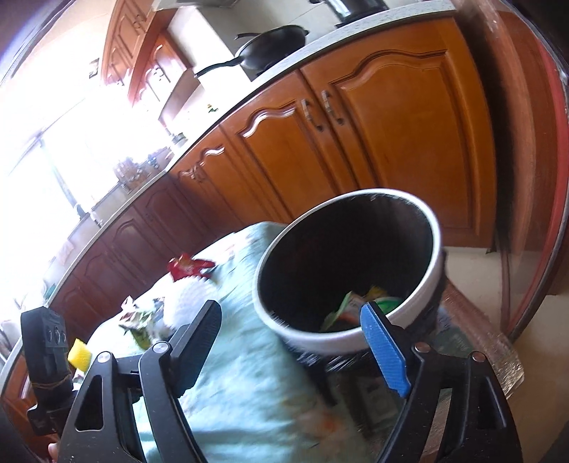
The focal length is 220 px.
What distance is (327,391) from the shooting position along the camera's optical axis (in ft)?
0.535

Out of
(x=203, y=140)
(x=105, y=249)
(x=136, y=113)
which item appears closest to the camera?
(x=203, y=140)

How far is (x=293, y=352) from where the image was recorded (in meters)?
0.176

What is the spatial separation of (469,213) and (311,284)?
1.711ft

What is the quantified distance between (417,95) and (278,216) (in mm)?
751

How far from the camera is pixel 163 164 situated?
156.1cm

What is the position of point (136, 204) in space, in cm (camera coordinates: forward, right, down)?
(118.4, -101.5, -26.3)

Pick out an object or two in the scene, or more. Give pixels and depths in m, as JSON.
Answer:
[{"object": "bin", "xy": [436, 246], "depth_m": 0.138}]

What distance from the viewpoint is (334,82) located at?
41.9 centimetres

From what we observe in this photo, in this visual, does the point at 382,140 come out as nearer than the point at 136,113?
Yes

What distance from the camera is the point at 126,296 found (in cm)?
117.5

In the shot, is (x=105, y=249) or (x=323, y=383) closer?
(x=323, y=383)

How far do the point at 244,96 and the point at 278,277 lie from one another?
61.1 cm

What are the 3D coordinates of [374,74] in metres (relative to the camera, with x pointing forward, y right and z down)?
(0.355, 0.194, -0.382)

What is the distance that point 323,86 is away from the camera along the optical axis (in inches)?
17.40

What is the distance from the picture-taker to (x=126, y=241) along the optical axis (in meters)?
1.158

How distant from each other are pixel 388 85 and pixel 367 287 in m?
0.436

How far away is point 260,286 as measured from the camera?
22.2 cm
